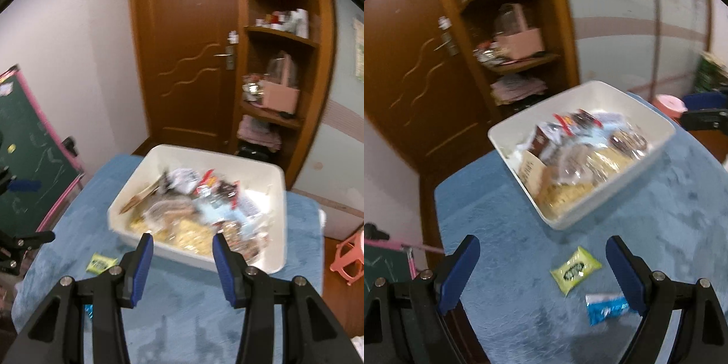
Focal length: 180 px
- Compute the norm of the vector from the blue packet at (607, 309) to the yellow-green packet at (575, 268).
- 8.2 centimetres.
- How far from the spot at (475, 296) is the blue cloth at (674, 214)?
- 38.9 centimetres.
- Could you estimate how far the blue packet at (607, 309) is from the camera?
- 20.6 centimetres.
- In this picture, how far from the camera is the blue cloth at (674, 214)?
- 27.2 centimetres.
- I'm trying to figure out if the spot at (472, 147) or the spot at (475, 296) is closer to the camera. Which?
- The spot at (475, 296).
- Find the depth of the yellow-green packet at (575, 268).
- 24.6 centimetres.
